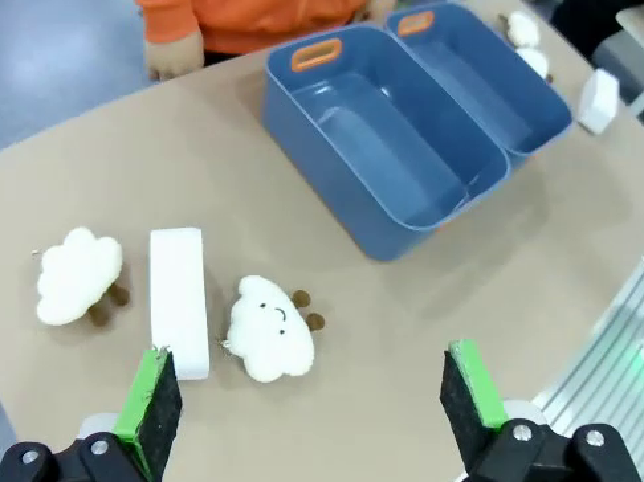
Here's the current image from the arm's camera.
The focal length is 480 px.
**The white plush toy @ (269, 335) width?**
9.5 cm

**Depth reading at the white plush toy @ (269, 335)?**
43.6 cm

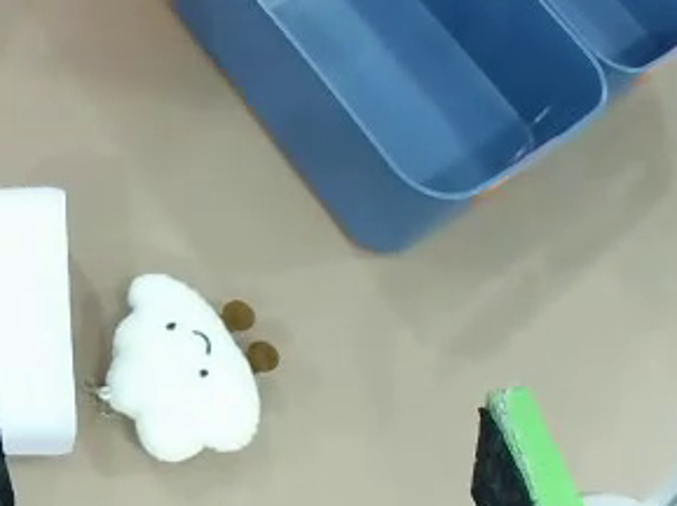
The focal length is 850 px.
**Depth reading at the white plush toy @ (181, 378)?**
43.6 cm

